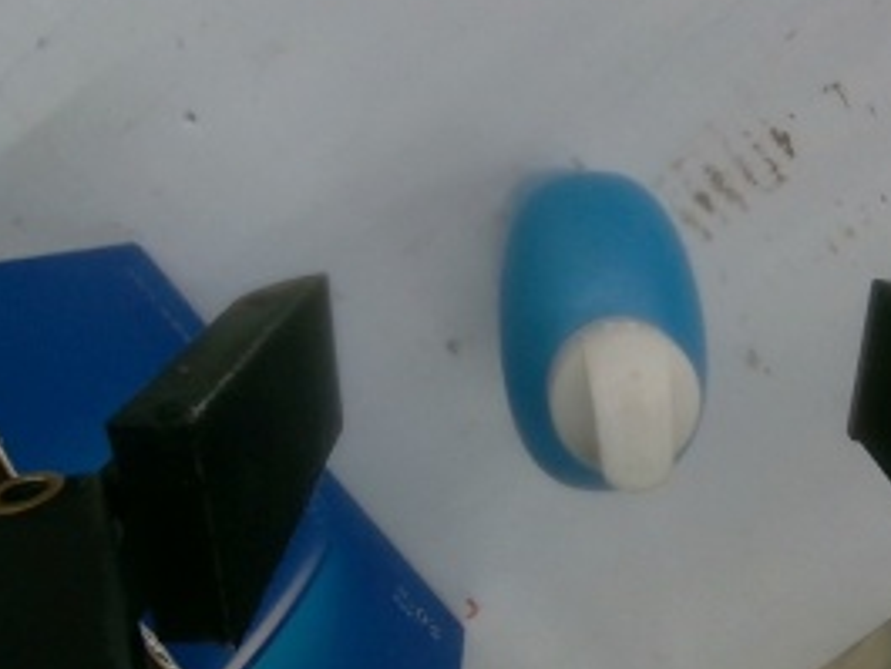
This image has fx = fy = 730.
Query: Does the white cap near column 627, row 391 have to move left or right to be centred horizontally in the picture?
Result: left
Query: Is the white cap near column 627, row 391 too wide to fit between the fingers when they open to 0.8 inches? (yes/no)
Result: yes
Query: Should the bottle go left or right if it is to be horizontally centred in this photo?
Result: left
